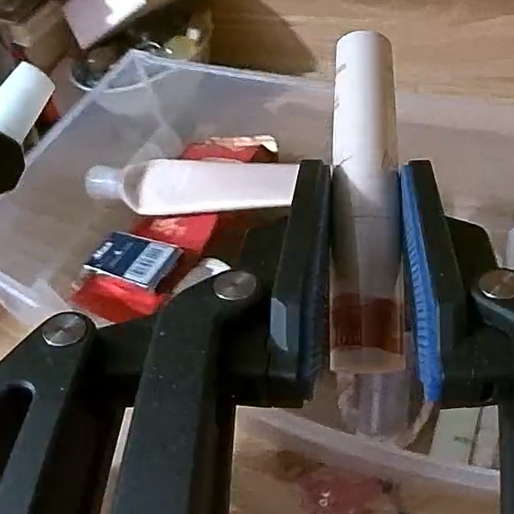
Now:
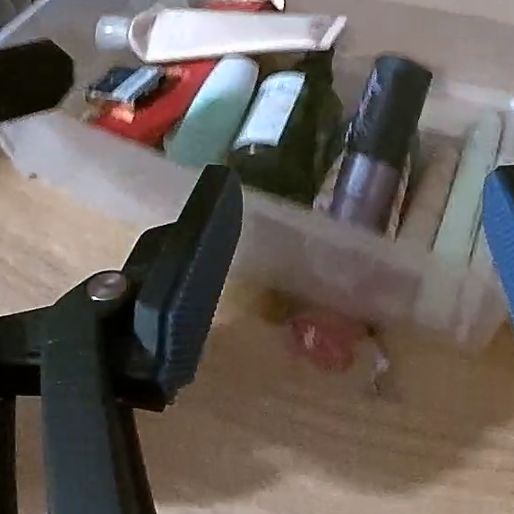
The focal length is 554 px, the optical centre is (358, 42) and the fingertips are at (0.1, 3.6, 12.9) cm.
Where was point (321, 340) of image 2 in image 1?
[336, 499]
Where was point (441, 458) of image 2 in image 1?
out of view
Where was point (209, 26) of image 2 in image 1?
[202, 179]
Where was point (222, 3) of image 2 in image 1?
[214, 147]
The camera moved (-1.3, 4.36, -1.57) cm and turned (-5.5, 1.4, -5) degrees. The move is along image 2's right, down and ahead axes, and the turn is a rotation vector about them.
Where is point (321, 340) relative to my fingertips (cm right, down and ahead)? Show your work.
Same point in image 1: (336, 499)
Lens distortion: too large to triangulate
Estimated depth ≈ 19.3 cm
Right of the camera ≈ -1.4 cm
Down from the camera ≈ 11.6 cm
From the fingertips = (right, down, depth) − fingertips = (-1.4, 11.6, 19.3) − (0.1, 3.6, 12.9) = (-1.5, 8.0, 6.4) cm
Is that point where the fingertips would close? no
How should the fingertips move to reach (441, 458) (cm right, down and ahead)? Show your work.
Same point in image 1: out of view, so can't triangulate
Estimated depth ≈ 15.4 cm
Right of the camera ≈ 2.9 cm
Down from the camera ≈ 14.7 cm
From the fingertips = (right, down, depth) − fingertips = (2.9, 14.7, 15.4) − (0.1, 3.6, 12.9) = (2.8, 11.1, 2.5) cm
Is that point where the fingertips would close? no
